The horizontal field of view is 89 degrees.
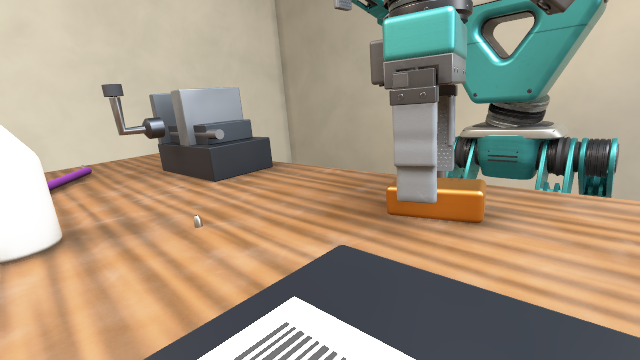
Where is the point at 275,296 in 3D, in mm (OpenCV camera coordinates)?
(-25, 65, 181)

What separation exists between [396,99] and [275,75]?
204.3 cm

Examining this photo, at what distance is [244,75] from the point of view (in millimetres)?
1970

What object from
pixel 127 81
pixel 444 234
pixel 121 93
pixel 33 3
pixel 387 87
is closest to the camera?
pixel 387 87

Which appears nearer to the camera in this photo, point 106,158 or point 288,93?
point 106,158

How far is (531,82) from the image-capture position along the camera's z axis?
2.133 feet

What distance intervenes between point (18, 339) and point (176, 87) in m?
1.71

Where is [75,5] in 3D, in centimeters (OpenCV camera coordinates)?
(-102.1, -72.9, 135.3)

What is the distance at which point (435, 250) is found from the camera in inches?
9.42

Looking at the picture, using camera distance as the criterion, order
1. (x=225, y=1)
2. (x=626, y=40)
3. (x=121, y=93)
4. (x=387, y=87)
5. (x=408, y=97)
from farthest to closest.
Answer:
(x=225, y=1) > (x=626, y=40) > (x=121, y=93) > (x=387, y=87) > (x=408, y=97)

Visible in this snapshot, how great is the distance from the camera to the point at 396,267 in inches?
7.86

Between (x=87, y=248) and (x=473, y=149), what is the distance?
803 millimetres

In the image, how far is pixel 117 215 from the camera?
1.281 ft

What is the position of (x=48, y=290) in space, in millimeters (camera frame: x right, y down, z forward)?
(-193, 79, 230)

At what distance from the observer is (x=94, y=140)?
57.16 inches

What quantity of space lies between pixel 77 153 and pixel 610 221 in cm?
173.6

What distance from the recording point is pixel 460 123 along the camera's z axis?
1.46 m

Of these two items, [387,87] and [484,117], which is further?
[484,117]

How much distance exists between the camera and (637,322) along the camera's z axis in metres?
0.15

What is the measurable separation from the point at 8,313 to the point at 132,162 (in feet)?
2.23

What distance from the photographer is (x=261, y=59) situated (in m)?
2.05

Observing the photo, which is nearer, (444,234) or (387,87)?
(387,87)

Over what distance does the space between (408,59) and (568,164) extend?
639 mm
